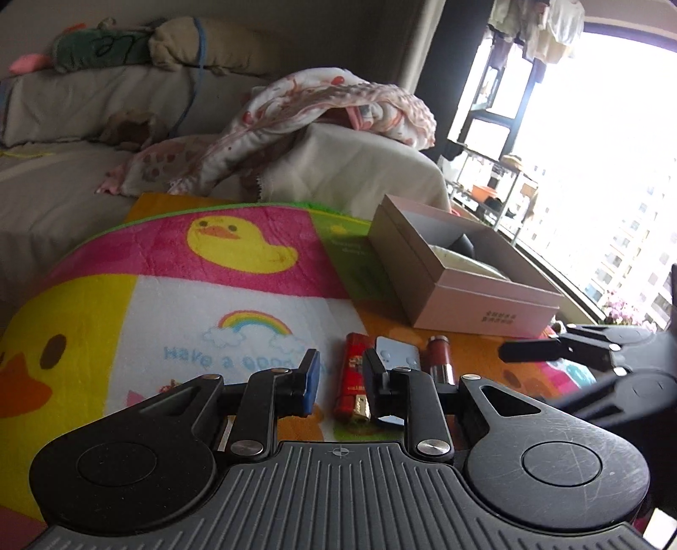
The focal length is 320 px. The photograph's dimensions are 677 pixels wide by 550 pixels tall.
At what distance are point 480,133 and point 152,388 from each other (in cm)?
335.8

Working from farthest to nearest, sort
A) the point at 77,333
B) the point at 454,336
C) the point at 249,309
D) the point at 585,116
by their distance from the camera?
the point at 585,116, the point at 454,336, the point at 249,309, the point at 77,333

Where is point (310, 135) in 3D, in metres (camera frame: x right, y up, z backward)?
(-0.043, 0.214, -0.437)

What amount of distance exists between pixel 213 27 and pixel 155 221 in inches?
34.70

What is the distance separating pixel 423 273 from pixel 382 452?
0.791 feet

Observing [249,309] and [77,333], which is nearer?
[77,333]

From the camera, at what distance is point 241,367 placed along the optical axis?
18.9 cm

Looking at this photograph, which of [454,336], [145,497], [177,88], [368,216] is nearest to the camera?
[145,497]

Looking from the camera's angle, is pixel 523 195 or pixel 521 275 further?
pixel 523 195

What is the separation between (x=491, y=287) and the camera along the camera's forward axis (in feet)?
0.918

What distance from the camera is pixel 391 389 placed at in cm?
10.1

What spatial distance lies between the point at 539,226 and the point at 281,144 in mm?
2459

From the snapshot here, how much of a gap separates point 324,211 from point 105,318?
0.367m

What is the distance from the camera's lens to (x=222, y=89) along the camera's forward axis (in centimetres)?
83.0

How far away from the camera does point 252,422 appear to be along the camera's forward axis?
70 mm

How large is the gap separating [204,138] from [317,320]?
0.569 m

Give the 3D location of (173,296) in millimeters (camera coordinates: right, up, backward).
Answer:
(-127, -13, -219)

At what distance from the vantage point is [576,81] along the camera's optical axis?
1.572 meters

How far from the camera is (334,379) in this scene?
8.30 inches

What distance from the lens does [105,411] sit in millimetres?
127

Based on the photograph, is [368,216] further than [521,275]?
Yes

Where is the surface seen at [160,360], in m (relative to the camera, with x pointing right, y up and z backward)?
(-0.111, -0.050, -0.169)

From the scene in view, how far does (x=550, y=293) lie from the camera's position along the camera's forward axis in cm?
30.3
